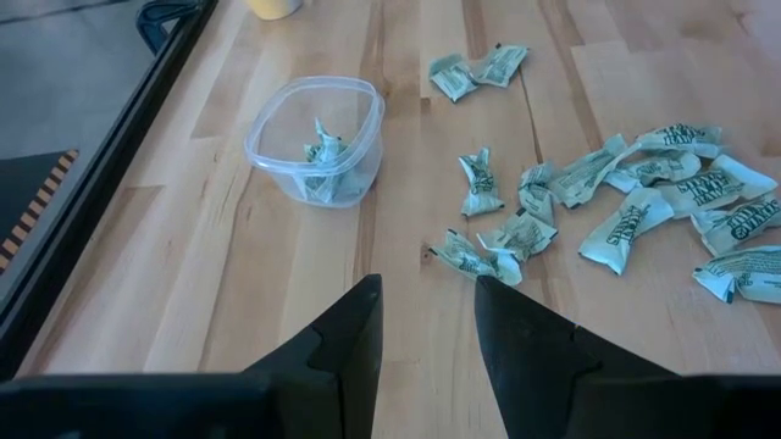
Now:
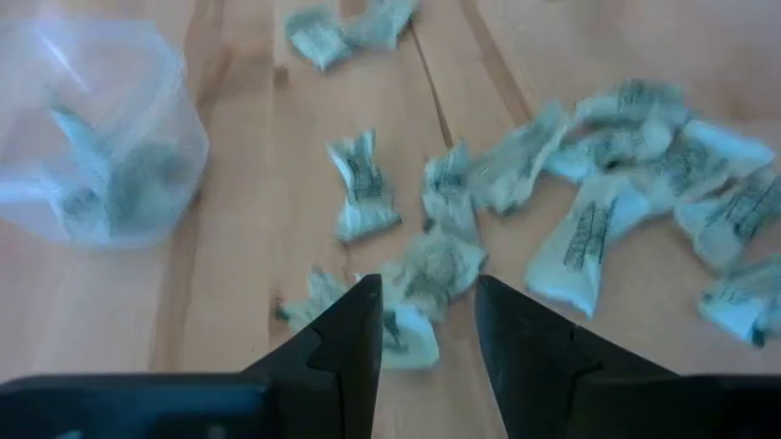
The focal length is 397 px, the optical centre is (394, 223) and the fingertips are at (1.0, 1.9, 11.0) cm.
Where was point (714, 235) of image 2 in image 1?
[717, 234]
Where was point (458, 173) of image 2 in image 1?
[543, 181]
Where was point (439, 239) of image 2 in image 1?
[527, 220]
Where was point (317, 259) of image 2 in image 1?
[450, 223]
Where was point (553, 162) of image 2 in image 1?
[610, 178]
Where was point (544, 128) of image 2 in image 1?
[609, 153]
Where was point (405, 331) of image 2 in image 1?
[502, 268]
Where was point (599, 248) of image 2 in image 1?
[630, 235]
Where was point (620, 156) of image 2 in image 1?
[659, 177]
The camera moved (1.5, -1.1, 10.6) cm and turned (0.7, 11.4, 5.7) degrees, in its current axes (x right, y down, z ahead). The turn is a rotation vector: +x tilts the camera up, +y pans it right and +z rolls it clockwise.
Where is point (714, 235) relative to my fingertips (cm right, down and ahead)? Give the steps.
Match in image 1: (717, 234)
Lens distortion: small
Without the rotation = (717, 234) rotated by (-0.7, -11.4, -5.7) degrees = (603, 213)
Disparity in x = 603 - 714 = -111 px
Pixels from centre = 603 - 394 = 209 px
Depth = (focal length * move right - pixels from centre * move ahead) / disparity = (397 * 1.5 - 209 * 10.6) / (-111) = (595.5 - 2215.4) / (-111) = -1619.9 / (-111) = 14.6 cm
Right of the camera ≈ 12.0 cm
Down from the camera ≈ 0.5 cm
Offset = (right, down, depth) - fingertips = (12.0, 0.5, 14.6) - (1.0, 1.9, 11.0) = (11.0, -1.4, 3.6) cm
Between the fingers? no
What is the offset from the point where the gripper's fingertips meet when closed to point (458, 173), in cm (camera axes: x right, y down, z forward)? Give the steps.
Match in image 1: (543, 181)
Lens distortion: small
Without the rotation = (543, 181) rotated by (-0.7, -11.4, -5.7) degrees = (454, 178)
Disparity in y = 178 - 173 = 5 px, too small to triangulate
Depth ≈ 16.8 cm
Right of the camera = (x - centre x) * depth / focal length = (458 - 394) * 16.8 / 397 = 2.7 cm
Down from the camera = (y - centre y) * depth / focal length = (173 - 223) * 16.8 / 397 = -2.1 cm
Offset = (right, down, depth) - fingertips = (2.7, -2.1, 16.8) - (1.0, 1.9, 11.0) = (1.7, -4.0, 5.8) cm
Between the fingers? no
